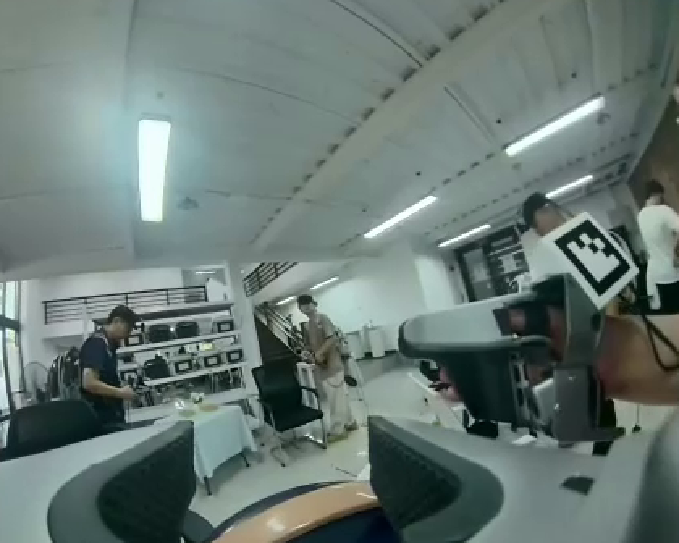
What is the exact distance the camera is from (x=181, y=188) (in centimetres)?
208.3

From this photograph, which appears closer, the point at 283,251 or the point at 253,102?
the point at 253,102

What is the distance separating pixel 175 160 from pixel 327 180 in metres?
1.52

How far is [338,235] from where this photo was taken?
15.117 feet

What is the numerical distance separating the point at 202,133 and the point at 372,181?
2.09 meters

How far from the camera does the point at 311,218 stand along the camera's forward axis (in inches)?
143.86

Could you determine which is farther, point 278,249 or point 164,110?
point 278,249

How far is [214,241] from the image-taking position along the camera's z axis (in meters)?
3.38

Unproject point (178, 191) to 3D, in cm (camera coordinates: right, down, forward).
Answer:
(-157.0, -86.5, 209.5)

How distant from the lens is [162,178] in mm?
1440

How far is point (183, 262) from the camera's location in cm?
311.4

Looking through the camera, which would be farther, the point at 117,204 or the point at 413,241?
the point at 413,241

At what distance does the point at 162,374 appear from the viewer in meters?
2.20

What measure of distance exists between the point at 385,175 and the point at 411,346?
10.504ft

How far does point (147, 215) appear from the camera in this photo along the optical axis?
172.4 centimetres

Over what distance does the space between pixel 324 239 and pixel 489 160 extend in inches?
116.04

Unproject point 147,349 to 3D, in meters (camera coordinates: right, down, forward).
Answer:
(-2.186, 0.869, 2.157)

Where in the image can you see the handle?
(275, 524)
